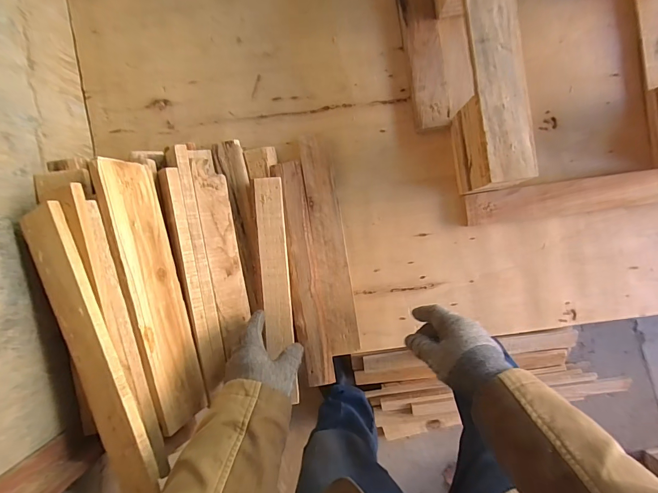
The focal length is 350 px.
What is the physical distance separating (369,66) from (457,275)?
0.365 m

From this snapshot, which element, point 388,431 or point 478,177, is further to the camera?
point 388,431

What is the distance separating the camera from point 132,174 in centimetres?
46.9

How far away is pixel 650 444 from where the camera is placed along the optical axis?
3.917 ft

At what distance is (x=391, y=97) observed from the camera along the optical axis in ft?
1.855

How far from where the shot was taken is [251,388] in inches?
16.46

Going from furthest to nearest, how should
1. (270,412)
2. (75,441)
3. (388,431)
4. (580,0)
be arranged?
(388,431) > (580,0) > (75,441) > (270,412)

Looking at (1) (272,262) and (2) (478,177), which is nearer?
(2) (478,177)

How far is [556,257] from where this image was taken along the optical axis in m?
0.565

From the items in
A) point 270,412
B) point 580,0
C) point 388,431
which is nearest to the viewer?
point 270,412

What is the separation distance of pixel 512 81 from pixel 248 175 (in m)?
0.389

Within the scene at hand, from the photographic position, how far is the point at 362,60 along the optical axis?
569 mm

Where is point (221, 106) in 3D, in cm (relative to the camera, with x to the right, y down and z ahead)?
(-17.5, -22.8, 57.7)

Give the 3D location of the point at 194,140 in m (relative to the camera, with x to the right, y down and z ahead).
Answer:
(-0.221, -0.173, 0.580)

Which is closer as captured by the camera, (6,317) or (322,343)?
(6,317)

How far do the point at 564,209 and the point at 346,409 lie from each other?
77.5 centimetres

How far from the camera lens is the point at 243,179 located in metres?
0.566

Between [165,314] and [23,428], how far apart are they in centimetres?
19.1

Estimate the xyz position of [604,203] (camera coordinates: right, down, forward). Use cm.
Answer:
(42.5, -6.7, 54.7)

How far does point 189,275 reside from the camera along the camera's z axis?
508 mm

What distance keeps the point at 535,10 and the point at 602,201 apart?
0.316 metres

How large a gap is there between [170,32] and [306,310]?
0.509m

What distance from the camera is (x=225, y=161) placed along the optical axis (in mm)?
566
